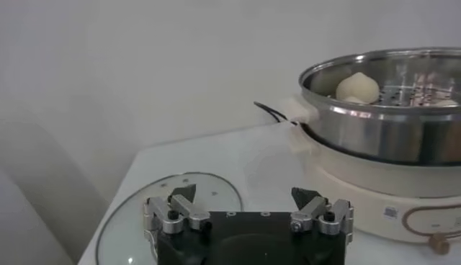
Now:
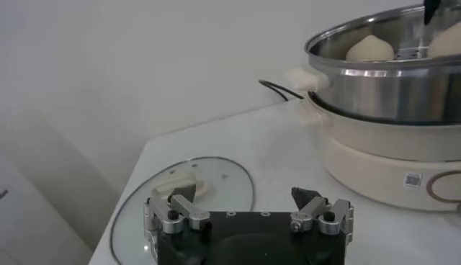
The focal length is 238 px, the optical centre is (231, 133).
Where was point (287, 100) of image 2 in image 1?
[279, 121]
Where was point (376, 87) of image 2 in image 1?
[360, 126]
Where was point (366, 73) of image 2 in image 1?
[352, 113]
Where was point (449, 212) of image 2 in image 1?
[423, 245]
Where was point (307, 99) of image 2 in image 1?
[298, 127]
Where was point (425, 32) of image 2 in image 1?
[408, 72]
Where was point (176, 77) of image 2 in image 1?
[173, 91]
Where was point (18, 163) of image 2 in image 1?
[3, 164]
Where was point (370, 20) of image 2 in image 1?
[358, 58]
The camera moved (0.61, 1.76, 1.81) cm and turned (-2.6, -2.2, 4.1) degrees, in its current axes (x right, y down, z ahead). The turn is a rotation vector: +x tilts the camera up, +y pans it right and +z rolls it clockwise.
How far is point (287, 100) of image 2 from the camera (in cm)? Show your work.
Same point in image 1: (279, 121)
Lens distortion: small
With the camera's turn undone = (279, 121) rotated by (2.6, 2.2, -4.1) degrees = (287, 106)
Disparity in y = 106 - 100 = 6 px, too small to triangulate
Depth by eye ≈ 72.5 cm
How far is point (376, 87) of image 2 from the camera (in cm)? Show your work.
Same point in image 1: (360, 126)
Lens distortion: small
With the camera's turn undone = (360, 126) rotated by (2.6, 2.2, -4.1) degrees = (371, 105)
Disparity in y = 105 - 87 = 18 px
Pixels from centre = 105 - 133 = -28 px
Depth = (focal length × move down - pixels from centre × move ahead) / disparity = (238 × 1.76 - (-28) × 1.81) / 18 = (418.88 - (-50.68)) / 18 = 469.56 / 18 = 26.1 cm
